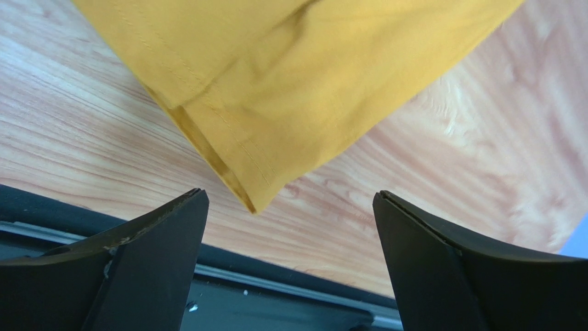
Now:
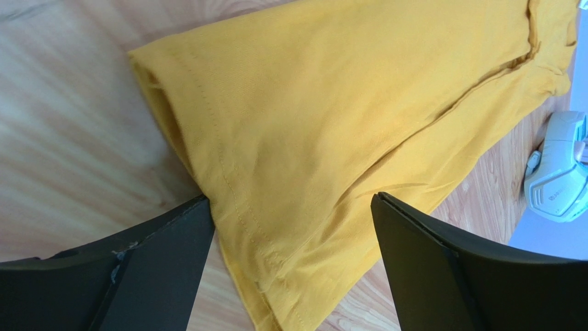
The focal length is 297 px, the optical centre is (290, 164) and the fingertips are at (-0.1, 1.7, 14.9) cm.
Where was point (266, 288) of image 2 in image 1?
[193, 114]
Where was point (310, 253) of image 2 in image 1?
[260, 87]
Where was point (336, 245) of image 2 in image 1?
[300, 79]
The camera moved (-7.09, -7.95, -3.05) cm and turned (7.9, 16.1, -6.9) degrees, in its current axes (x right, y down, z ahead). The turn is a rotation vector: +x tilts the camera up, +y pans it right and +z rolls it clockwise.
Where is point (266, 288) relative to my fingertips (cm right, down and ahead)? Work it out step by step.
In image 1: (193, 114)
Lens distortion: small
Corrected for the turn = (193, 114) rotated by (-7.9, -16.1, 6.9) degrees = (97, 133)
Shift in x = 97 - 266 = -169 px
Pixels from centre = 97 - 290 = -193 px
Depth = (focal length × move right - pixels from centre × move ahead) / shift = (297 × (-7.09) - (-193) × (-3.05)) / (-169) = (-2105.73 - 588.65) / (-169) = -2694.38 / (-169) = 15.9 cm
Right of the camera = (x - centre x) × depth / focal length = (266 - 290) × 15.9 / 297 = -1.3 cm
Down from the camera = (y - centre y) × depth / focal length = (288 - 164) × 15.9 / 297 = 6.6 cm
From the fingertips = (right, down, depth) - fingertips = (-1.3, 6.6, 15.9) - (-0.1, 1.7, 14.9) = (-1.2, 4.9, 1.0) cm
Between the fingers? no
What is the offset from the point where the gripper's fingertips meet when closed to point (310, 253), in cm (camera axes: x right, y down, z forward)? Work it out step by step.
In image 1: (260, 87)
Lens distortion: small
Corrected for the turn = (260, 87) rotated by (-7.9, -16.1, 6.9) degrees = (181, 118)
Shift in y = 118 - 253 = -135 px
Pixels from centre = 118 - 164 = -46 px
Depth = (focal length × move down - pixels from centre × move ahead) / shift = (297 × (-7.95) - (-46) × (-3.05)) / (-135) = (-2361.15 - 140.3) / (-135) = -2501.45 / (-135) = 18.5 cm
Right of the camera = (x - centre x) × depth / focal length = (310 - 290) × 18.5 / 297 = 1.2 cm
Down from the camera = (y - centre y) × depth / focal length = (253 - 164) × 18.5 / 297 = 5.5 cm
From the fingertips = (right, down, depth) - fingertips = (1.2, 5.5, 18.5) - (-0.1, 1.7, 14.9) = (1.3, 3.8, 3.6) cm
Between the fingers? no
